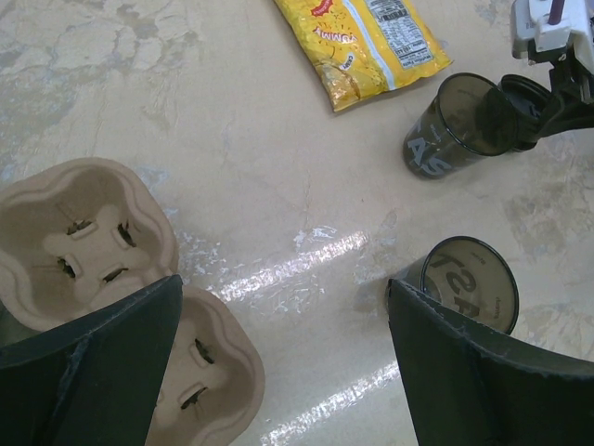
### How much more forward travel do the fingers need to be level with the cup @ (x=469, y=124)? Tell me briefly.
0.238 meters or so.

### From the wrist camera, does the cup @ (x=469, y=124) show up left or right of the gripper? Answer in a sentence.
That's right.

